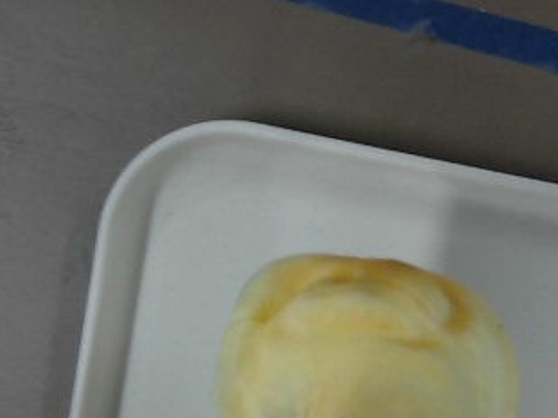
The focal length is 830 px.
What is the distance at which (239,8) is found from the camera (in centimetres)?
21.9

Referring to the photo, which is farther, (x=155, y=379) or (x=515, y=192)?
(x=155, y=379)

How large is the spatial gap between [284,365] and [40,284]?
0.106 metres

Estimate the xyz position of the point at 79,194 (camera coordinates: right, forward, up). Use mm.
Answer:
(-54, 229, 4)

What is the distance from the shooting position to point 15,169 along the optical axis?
230 millimetres

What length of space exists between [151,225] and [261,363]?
82mm

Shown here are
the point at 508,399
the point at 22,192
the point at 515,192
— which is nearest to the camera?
the point at 508,399

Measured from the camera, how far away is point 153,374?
230 mm

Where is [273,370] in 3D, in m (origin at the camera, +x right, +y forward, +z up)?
(-0.001, 0.152, -0.030)

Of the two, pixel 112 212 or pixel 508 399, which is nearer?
pixel 508 399

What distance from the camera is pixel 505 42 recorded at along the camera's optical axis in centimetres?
21.3

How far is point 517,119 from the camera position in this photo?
0.705ft

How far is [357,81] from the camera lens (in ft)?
0.716

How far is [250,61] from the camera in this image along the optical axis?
0.220 m

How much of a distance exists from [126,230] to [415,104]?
83 millimetres

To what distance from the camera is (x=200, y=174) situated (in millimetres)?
223

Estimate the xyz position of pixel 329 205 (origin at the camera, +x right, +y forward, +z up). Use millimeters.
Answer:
(13, 220, 1)

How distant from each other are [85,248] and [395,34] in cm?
10.1

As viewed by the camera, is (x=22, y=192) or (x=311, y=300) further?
(x=22, y=192)

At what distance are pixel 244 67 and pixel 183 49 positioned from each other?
17mm

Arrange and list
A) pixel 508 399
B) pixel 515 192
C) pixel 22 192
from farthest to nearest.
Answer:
pixel 22 192, pixel 515 192, pixel 508 399

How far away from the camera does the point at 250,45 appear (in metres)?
0.220

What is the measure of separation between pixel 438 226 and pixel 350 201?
0.024 meters
